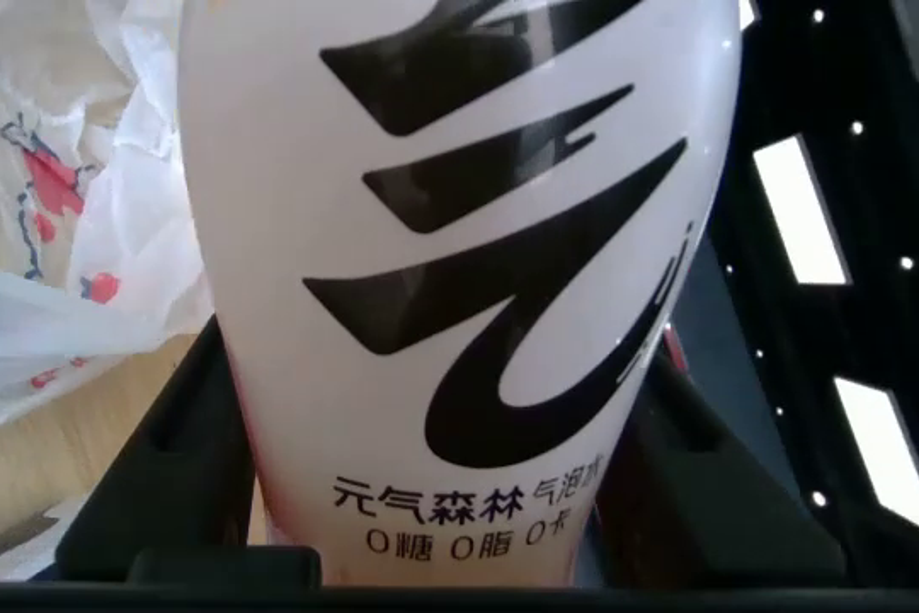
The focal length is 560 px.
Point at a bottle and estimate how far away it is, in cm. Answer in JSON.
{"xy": [455, 152], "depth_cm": 5.2}
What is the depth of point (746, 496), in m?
0.073
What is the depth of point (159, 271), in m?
0.283
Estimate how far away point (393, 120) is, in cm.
5.1
